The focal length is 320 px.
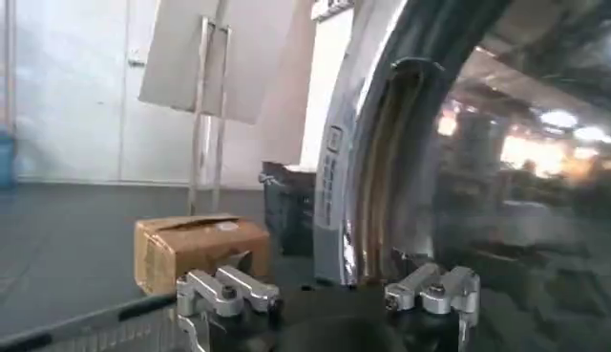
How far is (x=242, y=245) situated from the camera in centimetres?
112.7

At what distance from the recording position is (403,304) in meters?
0.132

